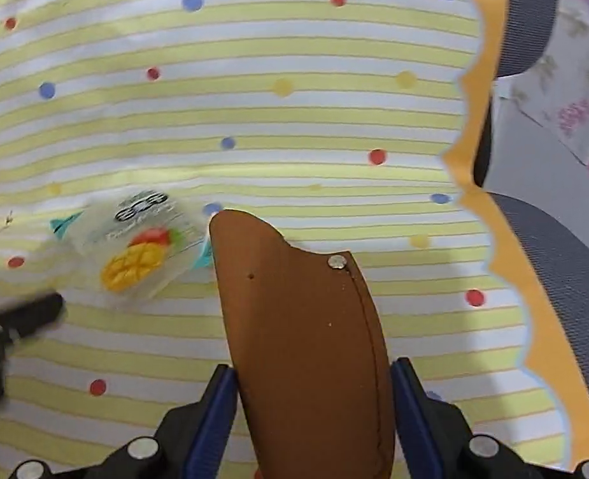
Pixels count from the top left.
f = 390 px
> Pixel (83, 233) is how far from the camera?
0.274 m
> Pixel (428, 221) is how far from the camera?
0.265 m
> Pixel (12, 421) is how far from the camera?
0.148 m
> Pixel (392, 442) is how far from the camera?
0.099 m
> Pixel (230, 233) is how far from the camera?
0.152 m
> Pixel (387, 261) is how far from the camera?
0.237 m
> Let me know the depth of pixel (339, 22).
0.247 m
